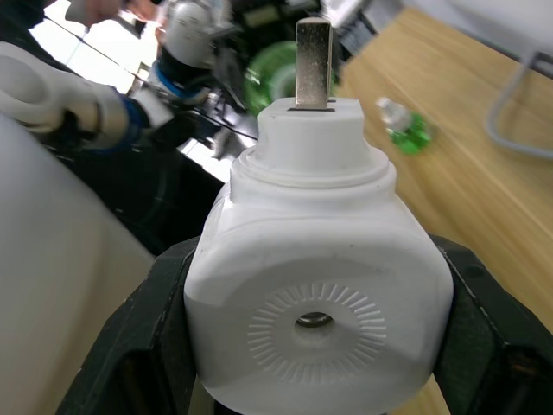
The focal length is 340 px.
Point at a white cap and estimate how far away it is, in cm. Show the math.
Position in the image: (394, 114)
Opposite edges: (386, 125), (398, 103)
Span in pixels = sqrt((398 - 386)**2 + (125 - 103)**2) = 25 px
Physical span ~ 2.7 cm
Distance = focal length * physical span / span in pixels = 340 * 2.7 / 25 = 36.7 cm
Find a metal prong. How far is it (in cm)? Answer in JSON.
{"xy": [314, 30], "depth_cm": 6.7}
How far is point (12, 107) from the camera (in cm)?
24.3
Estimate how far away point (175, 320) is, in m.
0.066
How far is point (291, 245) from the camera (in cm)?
6.3
